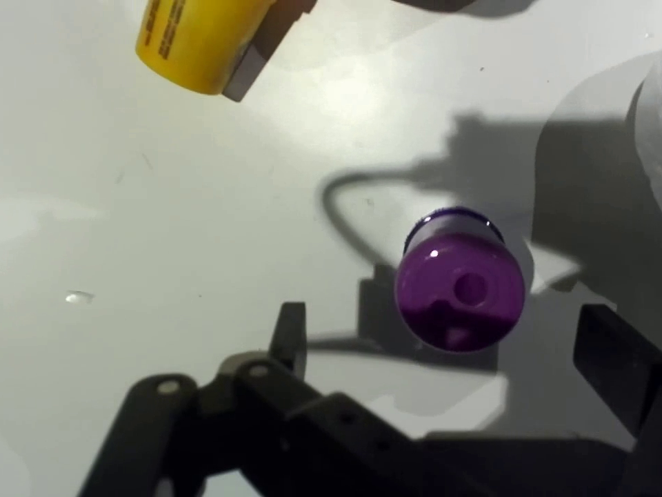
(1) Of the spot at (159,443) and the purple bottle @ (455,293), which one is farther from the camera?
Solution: The purple bottle @ (455,293)
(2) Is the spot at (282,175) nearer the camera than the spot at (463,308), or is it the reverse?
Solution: The spot at (463,308)
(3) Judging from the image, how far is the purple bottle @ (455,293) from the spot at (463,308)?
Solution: 0.006 m
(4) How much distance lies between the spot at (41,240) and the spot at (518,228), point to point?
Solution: 0.243 m
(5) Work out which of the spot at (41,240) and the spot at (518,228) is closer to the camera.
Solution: The spot at (518,228)
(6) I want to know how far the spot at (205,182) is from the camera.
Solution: 0.247 m
